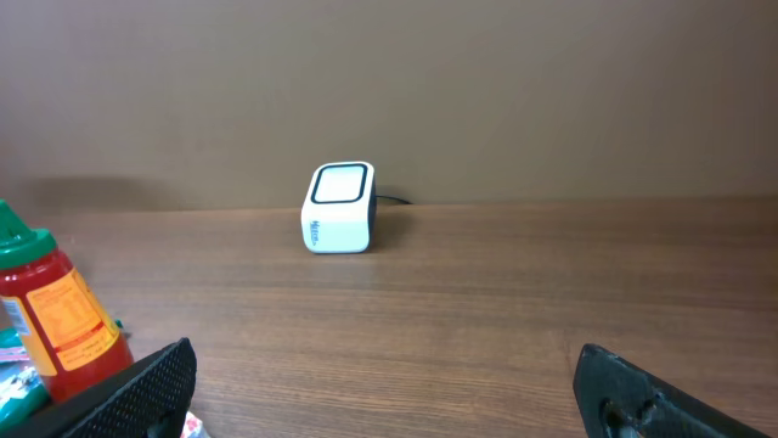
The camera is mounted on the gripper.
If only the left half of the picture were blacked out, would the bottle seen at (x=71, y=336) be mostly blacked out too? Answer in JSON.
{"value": "yes"}
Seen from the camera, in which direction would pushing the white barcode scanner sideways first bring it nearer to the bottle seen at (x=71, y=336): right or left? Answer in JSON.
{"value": "left"}
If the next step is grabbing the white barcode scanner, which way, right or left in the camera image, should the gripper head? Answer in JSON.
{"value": "left"}
